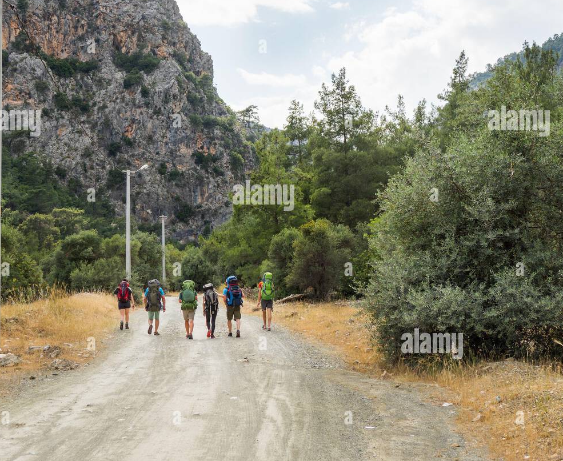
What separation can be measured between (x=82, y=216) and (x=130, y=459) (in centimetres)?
6700

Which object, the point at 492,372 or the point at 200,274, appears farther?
the point at 200,274

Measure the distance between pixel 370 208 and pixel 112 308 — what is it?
20.6 metres

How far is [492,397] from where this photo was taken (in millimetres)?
7812

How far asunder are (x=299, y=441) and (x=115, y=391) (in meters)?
4.05

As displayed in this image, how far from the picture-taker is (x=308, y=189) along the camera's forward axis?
40528mm

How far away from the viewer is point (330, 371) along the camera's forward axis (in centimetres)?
1099

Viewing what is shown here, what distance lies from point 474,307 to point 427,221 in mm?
2339

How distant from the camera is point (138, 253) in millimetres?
44124

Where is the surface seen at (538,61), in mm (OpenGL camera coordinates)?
(16264, 10720, -31571)

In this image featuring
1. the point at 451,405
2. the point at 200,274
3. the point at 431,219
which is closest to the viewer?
the point at 451,405

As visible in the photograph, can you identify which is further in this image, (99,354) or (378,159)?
(378,159)

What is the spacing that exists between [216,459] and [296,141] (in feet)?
163

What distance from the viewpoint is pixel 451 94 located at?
41.1 meters

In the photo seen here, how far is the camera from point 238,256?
4044 centimetres

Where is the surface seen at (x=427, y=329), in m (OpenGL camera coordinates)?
(3.08, -2.10, -10.54)

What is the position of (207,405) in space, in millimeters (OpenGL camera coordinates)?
(-1129, -2648, -7455)

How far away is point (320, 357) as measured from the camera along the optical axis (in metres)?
12.8

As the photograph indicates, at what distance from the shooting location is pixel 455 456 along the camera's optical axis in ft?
18.7

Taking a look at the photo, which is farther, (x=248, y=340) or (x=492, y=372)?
(x=248, y=340)

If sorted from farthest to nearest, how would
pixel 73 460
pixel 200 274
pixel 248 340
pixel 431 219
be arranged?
1. pixel 200 274
2. pixel 248 340
3. pixel 431 219
4. pixel 73 460

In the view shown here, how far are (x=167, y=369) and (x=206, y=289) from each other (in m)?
5.19

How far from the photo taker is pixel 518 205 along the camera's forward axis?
443 inches
